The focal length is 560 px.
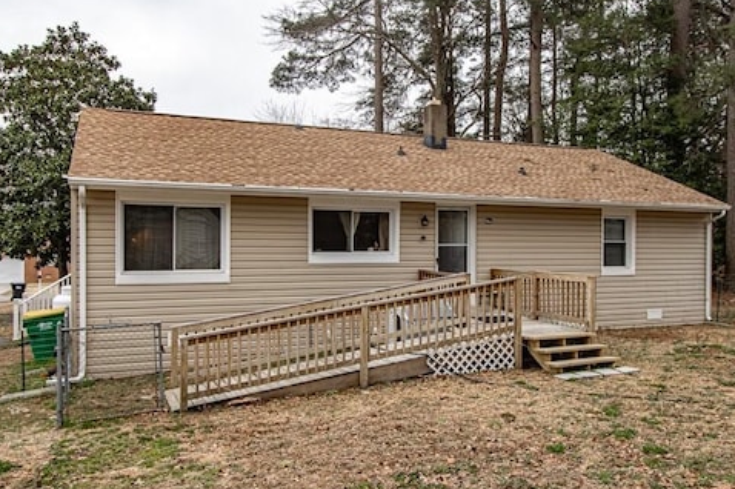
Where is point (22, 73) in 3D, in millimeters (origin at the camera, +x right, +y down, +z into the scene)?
(-9480, -4699, 15727)

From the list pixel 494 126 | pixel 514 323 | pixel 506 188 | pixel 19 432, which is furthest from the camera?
pixel 494 126

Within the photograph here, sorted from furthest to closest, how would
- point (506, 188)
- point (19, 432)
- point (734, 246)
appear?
point (734, 246)
point (506, 188)
point (19, 432)

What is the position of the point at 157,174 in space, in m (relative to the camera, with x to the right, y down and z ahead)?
(-3.05, -1.01, 8.25)

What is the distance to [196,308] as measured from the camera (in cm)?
858

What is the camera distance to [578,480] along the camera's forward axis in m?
4.13

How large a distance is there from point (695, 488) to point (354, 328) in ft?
14.5

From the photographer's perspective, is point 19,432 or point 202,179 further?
point 202,179

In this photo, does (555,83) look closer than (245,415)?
No

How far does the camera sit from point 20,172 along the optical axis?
14.5 meters

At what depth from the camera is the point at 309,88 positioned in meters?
20.5

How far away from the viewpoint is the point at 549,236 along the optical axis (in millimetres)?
11118

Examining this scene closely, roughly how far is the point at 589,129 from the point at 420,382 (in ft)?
49.4

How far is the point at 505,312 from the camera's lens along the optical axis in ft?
26.6

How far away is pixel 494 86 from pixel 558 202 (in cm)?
1336

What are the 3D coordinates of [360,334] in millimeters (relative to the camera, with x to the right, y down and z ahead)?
(-86, 1164, 7202)

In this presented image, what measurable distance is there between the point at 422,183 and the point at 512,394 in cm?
466

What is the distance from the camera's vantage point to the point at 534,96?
2039cm

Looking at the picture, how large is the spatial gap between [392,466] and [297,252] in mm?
5229

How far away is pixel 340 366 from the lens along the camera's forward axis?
7.22 m

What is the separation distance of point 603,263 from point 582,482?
8212 mm

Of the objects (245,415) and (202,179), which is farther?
(202,179)

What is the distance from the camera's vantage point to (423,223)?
10.2m
